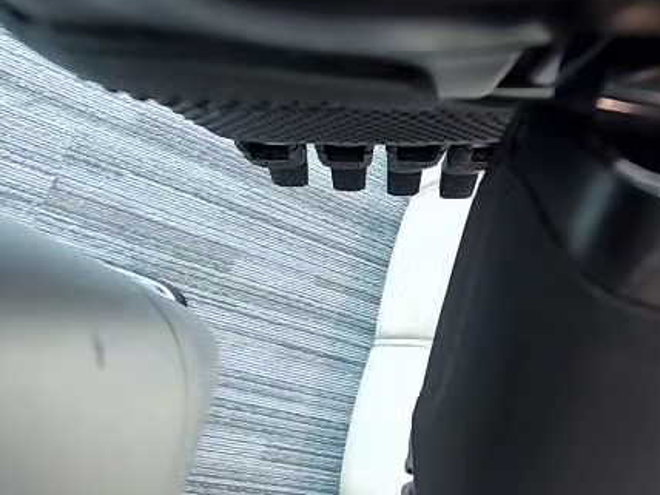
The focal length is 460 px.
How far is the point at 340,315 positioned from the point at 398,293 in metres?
0.14

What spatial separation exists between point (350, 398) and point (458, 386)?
0.63m

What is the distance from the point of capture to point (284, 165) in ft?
0.37

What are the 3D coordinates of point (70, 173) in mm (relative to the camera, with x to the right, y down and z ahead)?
(-293, -84, 568)

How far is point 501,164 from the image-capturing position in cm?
5.7

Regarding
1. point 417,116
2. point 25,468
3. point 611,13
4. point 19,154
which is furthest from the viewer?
point 19,154

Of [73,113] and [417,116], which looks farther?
[73,113]

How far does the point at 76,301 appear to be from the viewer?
204mm

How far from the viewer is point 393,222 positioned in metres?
0.71

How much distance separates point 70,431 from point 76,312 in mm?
46

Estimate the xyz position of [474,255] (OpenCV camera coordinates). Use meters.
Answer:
(0.019, 0.001, 0.059)

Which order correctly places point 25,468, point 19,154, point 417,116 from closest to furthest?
point 417,116 → point 25,468 → point 19,154

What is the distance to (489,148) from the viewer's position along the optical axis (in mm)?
83

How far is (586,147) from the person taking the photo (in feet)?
0.15

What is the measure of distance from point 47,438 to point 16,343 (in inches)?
1.47

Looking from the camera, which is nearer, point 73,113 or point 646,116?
point 646,116

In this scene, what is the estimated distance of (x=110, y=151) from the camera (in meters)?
0.58

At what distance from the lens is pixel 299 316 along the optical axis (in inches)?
25.37

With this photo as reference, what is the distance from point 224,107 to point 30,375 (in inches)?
6.21

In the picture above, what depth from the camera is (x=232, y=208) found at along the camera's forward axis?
62.8cm

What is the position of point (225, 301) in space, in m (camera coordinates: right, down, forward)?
(-0.132, 0.070, 0.612)

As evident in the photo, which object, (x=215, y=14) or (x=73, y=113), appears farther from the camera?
(x=73, y=113)
